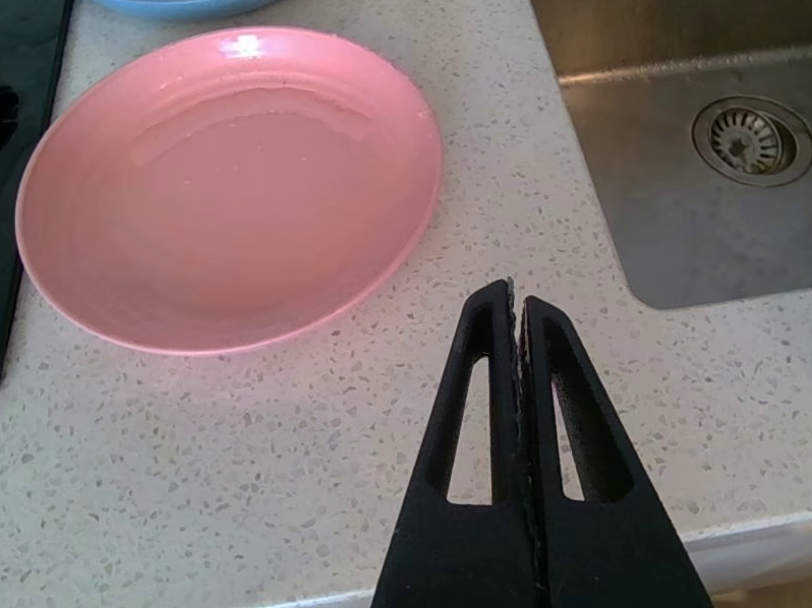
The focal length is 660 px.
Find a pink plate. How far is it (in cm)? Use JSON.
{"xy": [226, 185], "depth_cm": 34.6}
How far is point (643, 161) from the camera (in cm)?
61.9
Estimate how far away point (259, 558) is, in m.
0.26
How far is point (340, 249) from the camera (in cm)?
32.3
